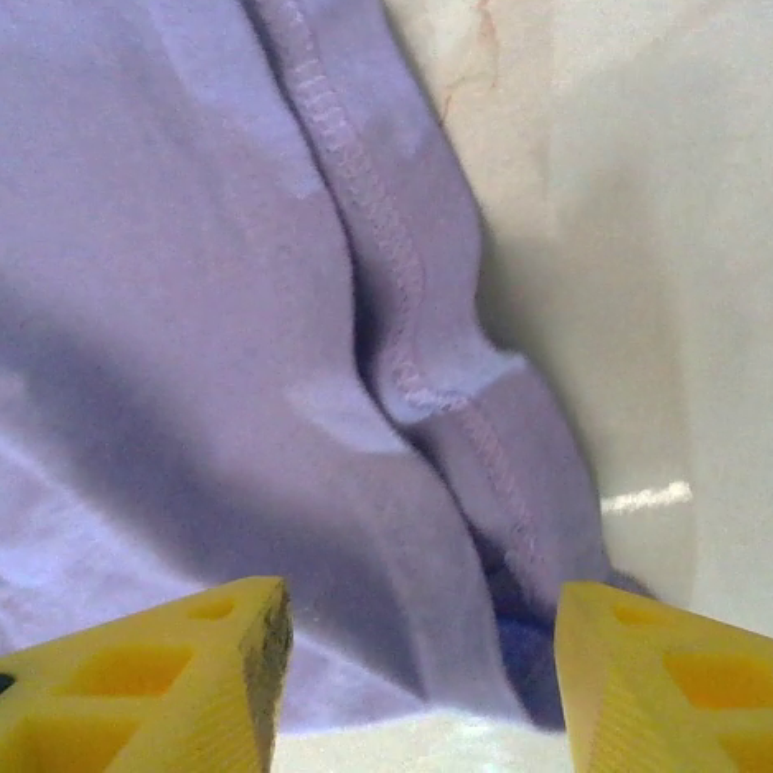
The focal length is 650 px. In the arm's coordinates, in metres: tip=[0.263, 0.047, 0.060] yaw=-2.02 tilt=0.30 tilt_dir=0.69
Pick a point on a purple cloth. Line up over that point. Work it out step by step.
Purple cloth: pixel (182, 203)
Going straight down, the gripper lands at: (481, 474)
Offset right in the image ~ -0.067 m
Offset up in the image ~ 0.052 m
Image right, in the arm's axes = (cos(yaw), sin(yaw)) = (cos(-2.02), sin(-2.02)) = (-0.434, -0.901)
Image up, in the arm's axes = (-sin(yaw), cos(yaw)) = (0.901, -0.434)
Move = offset right * image right + offset up * image up = -0.067 * (-0.434, -0.901) + 0.052 * (0.901, -0.434) = (0.076, 0.038) m
New position = tip + move = (0.263, 0.047) + (0.076, 0.038) = (0.339, 0.085) m
Distance to move = sqrt(0.076**2 + 0.038**2) = 0.085 m
Lined up to begin with (within 0.02 m)? 0.085 >= 0.02, so no
